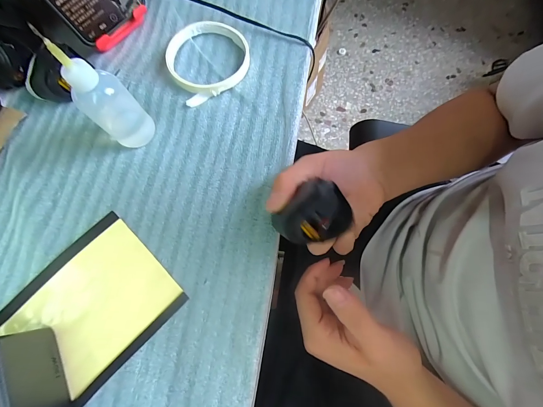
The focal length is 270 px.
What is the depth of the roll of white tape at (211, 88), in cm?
27.6
